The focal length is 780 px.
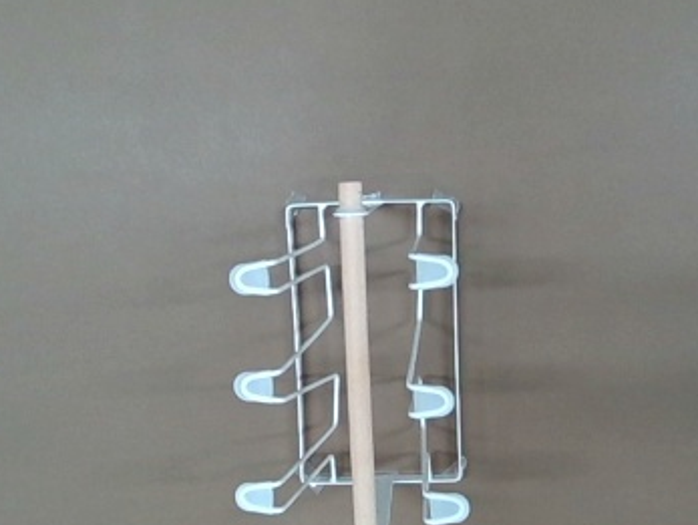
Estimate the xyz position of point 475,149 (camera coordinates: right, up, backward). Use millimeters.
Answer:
(99, 87, -607)

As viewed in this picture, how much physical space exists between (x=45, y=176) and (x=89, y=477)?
25.4 centimetres

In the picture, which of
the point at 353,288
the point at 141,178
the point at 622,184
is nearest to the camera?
the point at 353,288

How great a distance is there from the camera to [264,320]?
0.637 m

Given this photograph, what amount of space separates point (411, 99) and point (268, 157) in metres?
0.121

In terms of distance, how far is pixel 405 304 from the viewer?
62.2 cm

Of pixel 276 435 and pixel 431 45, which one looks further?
pixel 276 435

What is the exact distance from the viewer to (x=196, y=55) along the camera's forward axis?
2.047 ft

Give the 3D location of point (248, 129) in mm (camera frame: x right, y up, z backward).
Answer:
(-78, 104, -625)

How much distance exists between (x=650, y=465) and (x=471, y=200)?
0.262m

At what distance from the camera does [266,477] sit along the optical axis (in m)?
0.649

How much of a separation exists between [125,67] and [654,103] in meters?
0.412

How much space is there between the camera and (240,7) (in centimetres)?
61.7

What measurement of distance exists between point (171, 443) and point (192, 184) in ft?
0.709

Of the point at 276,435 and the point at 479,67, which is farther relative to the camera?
the point at 276,435

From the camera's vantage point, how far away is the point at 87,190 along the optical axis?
64.3 cm

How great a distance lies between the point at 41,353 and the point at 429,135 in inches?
14.41

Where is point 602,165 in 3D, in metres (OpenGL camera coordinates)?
(0.197, 0.075, -0.598)

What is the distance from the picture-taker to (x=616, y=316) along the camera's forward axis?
1.991ft

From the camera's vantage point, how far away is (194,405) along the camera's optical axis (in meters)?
0.650

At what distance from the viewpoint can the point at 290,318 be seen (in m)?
0.635

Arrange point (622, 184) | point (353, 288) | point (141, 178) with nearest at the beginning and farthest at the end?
1. point (353, 288)
2. point (622, 184)
3. point (141, 178)

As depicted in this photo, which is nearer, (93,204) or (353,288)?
(353,288)
